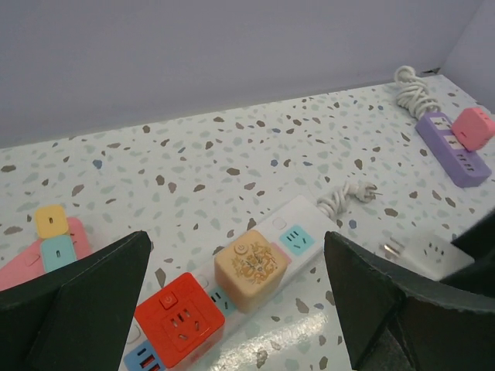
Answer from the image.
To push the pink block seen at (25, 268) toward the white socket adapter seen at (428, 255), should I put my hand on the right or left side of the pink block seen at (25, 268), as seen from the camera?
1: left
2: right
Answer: 1
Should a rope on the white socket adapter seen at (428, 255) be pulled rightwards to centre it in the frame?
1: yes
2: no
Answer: 2
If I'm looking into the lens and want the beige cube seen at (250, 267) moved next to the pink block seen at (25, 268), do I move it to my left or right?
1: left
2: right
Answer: 2
